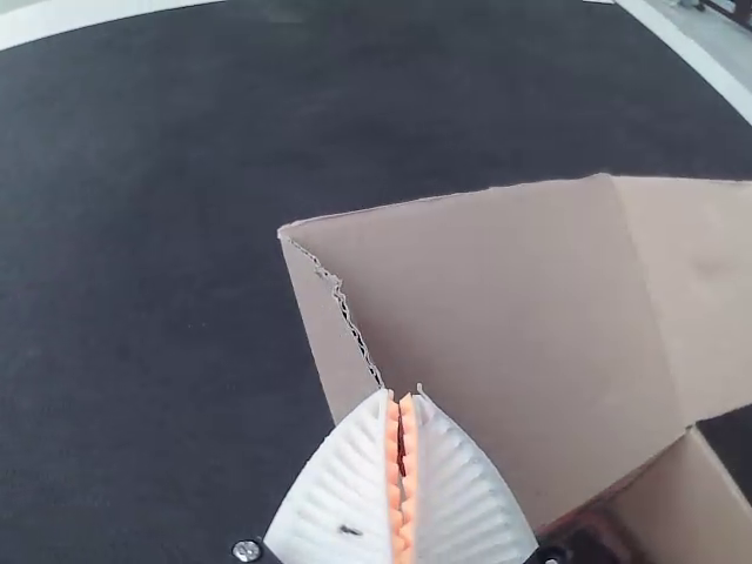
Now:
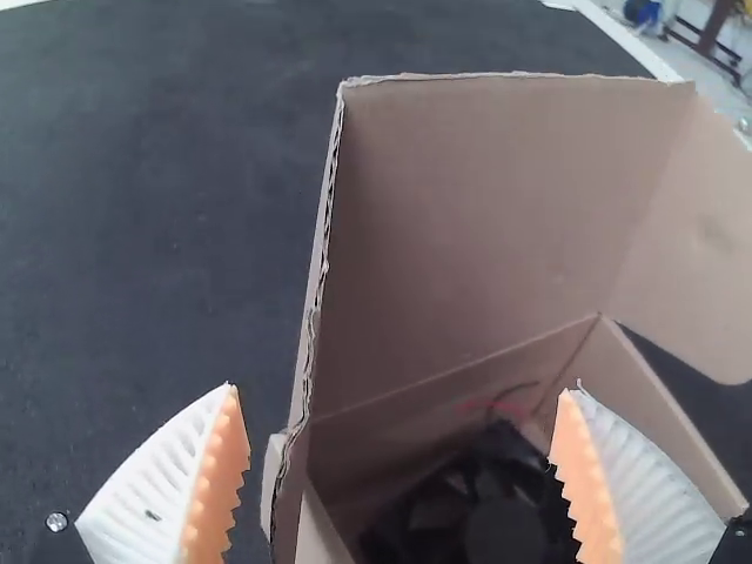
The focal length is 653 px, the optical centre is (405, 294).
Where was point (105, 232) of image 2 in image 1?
[118, 312]
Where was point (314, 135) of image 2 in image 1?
[338, 179]
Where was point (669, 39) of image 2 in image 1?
[705, 8]
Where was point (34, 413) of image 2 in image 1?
[62, 517]
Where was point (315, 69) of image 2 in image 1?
[337, 97]
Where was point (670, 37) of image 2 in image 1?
[706, 6]
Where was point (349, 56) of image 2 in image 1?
[374, 78]
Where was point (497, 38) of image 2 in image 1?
[532, 41]
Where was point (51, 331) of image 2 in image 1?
[71, 429]
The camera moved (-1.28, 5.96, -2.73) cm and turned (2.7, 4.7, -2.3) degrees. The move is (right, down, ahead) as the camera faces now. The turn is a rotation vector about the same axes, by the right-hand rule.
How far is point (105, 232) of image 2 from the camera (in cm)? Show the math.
Same point in image 1: (118, 312)
Lens distortion: too large to triangulate
Depth by eye ≈ 37.3 cm
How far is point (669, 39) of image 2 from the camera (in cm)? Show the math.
Same point in image 1: (705, 8)
Lens distortion: too large to triangulate
Depth by eye ≈ 355.7 cm
